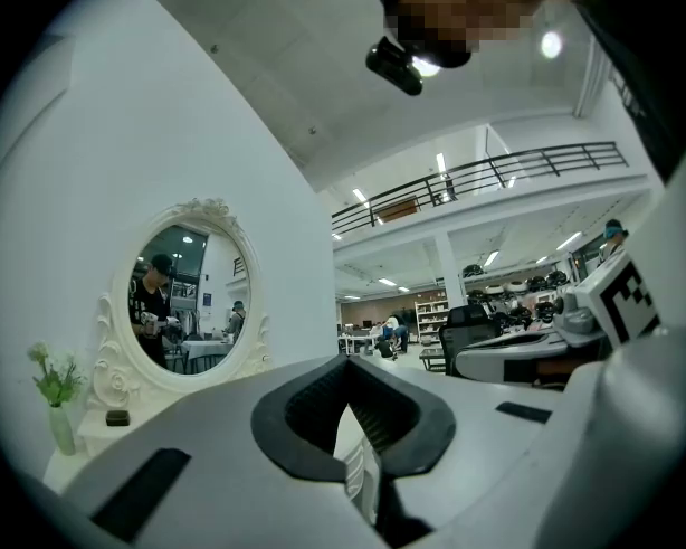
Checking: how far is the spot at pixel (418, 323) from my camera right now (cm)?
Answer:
576.0 cm.
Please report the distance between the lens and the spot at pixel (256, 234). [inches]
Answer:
28.8 in.
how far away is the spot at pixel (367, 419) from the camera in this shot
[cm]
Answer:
7.6 cm.
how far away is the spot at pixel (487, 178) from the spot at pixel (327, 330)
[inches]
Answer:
148.8 in.
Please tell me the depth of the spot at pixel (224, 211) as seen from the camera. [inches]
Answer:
22.2 in.
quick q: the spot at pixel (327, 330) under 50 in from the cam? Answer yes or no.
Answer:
Yes.
